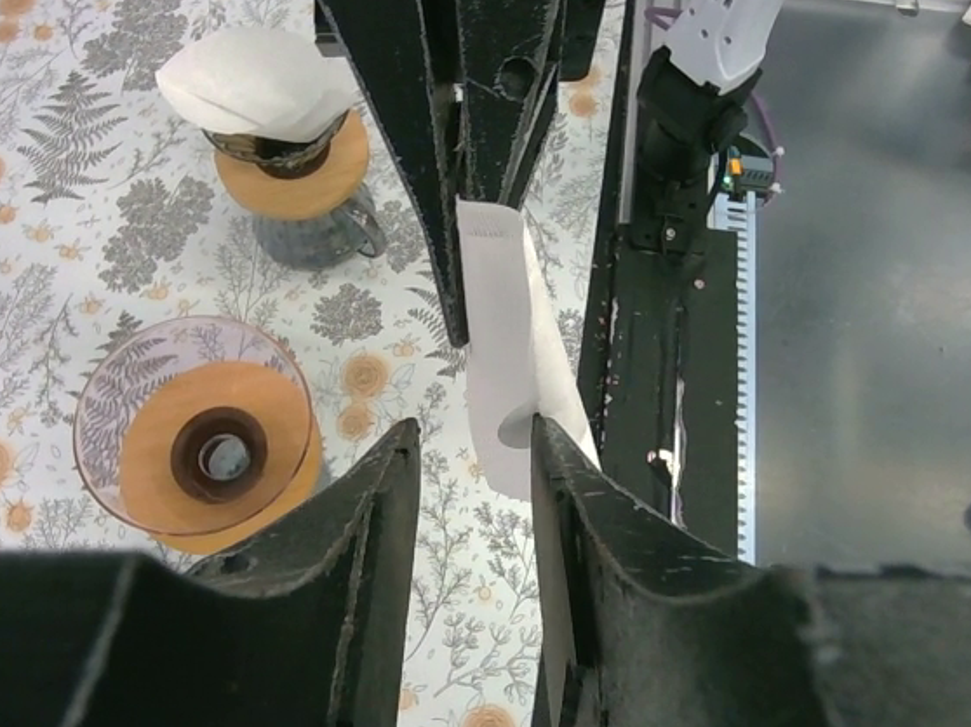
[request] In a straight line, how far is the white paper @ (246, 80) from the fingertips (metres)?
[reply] Something like 0.410 m.
